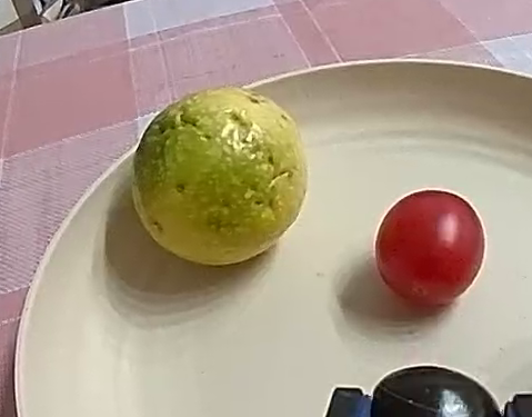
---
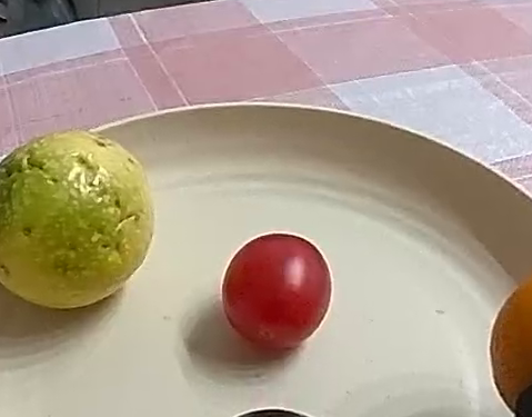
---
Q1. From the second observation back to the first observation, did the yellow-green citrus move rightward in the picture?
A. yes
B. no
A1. A

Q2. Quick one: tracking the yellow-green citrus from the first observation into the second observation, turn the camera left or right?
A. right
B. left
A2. B

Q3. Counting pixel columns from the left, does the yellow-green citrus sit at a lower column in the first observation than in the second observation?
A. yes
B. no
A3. B

